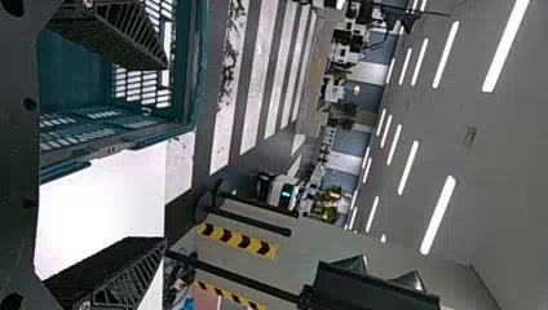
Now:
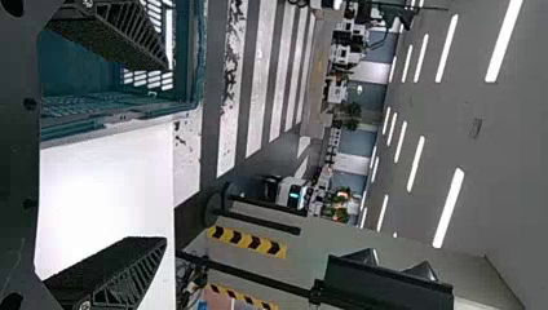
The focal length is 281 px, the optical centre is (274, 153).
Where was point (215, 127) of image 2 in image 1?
[210, 123]
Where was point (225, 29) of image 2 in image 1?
[225, 23]
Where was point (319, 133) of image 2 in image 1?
[315, 132]
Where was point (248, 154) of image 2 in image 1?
[243, 151]
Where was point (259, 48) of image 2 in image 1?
[258, 44]
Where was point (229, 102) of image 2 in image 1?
[226, 99]
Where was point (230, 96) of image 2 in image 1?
[227, 92]
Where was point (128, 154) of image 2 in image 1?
[118, 169]
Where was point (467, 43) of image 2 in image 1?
[466, 51]
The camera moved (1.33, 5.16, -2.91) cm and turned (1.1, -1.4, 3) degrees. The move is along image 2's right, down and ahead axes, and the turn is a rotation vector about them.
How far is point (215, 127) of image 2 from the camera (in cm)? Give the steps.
In image 1: (210, 123)
Lens distortion: small
With the camera's turn undone = (210, 123) rotated by (-1.1, 1.4, -3) degrees = (216, 132)
Disparity in y = 132 - 127 = 5 px, too small to triangulate
Estimated depth ≈ 250.8 cm
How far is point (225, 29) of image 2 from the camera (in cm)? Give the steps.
In image 1: (225, 23)
Lens distortion: small
With the camera's turn undone = (225, 23) rotated by (-1.1, 1.4, -3) degrees = (226, 33)
Disparity in y = 33 - 29 = 4 px, too small to triangulate
Estimated depth ≈ 233.7 cm
